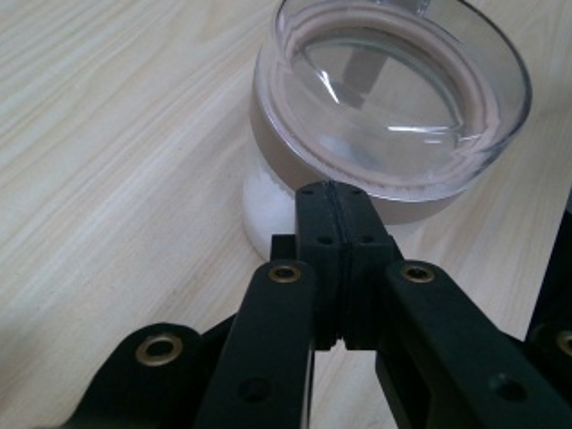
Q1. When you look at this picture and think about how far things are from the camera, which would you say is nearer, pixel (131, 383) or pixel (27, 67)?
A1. Pixel (131, 383).

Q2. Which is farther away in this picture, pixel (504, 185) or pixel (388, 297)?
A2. Pixel (504, 185).

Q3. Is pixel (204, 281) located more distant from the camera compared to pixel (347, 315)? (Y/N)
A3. Y.

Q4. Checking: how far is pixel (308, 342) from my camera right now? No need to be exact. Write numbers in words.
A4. Six centimetres.

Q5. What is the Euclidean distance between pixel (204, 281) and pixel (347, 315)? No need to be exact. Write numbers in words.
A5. Eleven centimetres.

